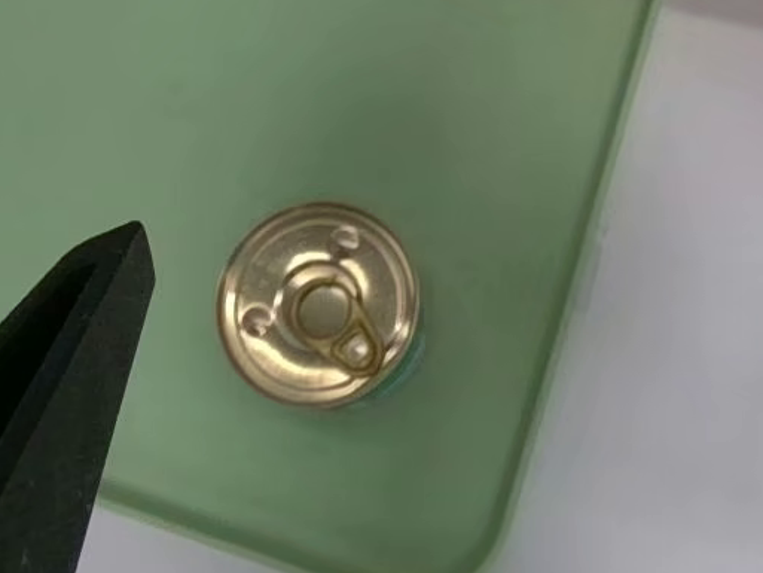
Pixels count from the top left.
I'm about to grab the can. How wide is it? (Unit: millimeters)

65

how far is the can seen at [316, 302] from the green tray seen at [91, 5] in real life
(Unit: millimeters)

170

